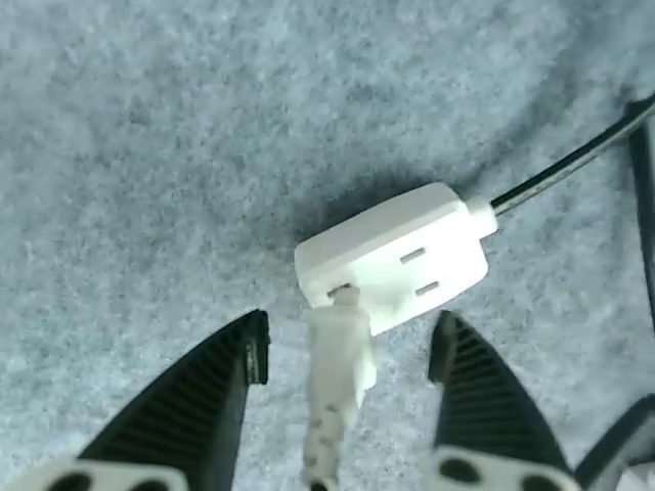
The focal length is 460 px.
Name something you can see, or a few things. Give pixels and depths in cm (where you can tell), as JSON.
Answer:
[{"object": "white outlet socket", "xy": [400, 255], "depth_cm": 13.3}, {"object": "white two-prong plug", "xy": [338, 373]}]

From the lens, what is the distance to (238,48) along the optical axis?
126 mm

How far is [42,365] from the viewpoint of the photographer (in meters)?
0.15

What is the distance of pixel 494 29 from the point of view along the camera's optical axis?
0.14 m

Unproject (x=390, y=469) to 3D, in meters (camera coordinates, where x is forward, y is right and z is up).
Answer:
(0.212, 0.032, -0.104)

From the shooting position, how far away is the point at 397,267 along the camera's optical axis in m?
0.14

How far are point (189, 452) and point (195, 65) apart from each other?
9.6 cm

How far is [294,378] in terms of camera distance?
180 millimetres

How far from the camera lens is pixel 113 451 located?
79 mm

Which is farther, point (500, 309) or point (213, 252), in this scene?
point (500, 309)

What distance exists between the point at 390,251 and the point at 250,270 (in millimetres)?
51

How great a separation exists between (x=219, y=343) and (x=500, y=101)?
114mm

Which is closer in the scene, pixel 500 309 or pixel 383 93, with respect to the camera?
pixel 383 93

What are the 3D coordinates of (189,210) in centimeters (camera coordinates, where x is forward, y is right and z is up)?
(14.3, -4.0, 1.0)

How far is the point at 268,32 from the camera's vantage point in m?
0.13

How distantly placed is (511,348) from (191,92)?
6.24 inches

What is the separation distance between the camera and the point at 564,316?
195mm
